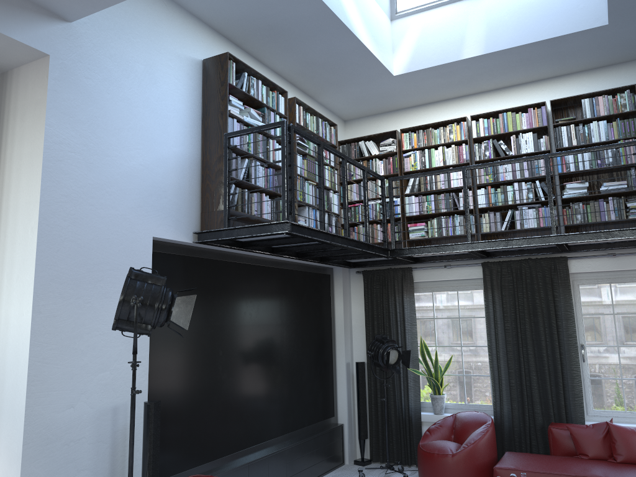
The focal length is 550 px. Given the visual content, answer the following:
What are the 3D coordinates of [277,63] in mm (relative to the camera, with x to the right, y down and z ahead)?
(-438, -1678, 6021)

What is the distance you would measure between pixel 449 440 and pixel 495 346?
1.17m

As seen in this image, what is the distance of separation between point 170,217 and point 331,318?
10.5ft

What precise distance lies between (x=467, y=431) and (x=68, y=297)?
4.36 metres

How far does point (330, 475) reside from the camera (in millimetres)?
6314

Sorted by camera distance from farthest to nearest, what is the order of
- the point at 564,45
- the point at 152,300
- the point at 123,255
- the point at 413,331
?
1. the point at 413,331
2. the point at 564,45
3. the point at 123,255
4. the point at 152,300

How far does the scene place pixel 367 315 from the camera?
23.4 ft

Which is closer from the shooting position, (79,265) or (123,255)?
(79,265)

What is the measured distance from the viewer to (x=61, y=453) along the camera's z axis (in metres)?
3.41

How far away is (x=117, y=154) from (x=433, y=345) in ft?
15.0

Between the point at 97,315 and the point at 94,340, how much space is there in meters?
0.17

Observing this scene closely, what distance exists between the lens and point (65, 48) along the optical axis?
3.77m

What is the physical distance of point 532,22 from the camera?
5.74m

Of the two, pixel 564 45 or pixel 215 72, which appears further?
pixel 564 45

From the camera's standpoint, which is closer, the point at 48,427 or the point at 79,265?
the point at 48,427

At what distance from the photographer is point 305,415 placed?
6243 mm

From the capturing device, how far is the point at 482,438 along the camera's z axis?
5598 mm

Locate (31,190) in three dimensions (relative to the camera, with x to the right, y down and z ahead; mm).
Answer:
(-1835, -167, 3524)

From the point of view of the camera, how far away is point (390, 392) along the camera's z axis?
6.79 m

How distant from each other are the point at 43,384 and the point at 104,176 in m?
1.44

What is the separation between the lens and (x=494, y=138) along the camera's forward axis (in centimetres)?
662

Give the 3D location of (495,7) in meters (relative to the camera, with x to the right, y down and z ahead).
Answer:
(1.92, -2.26, 5.96)

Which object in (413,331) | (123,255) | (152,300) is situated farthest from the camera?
(413,331)
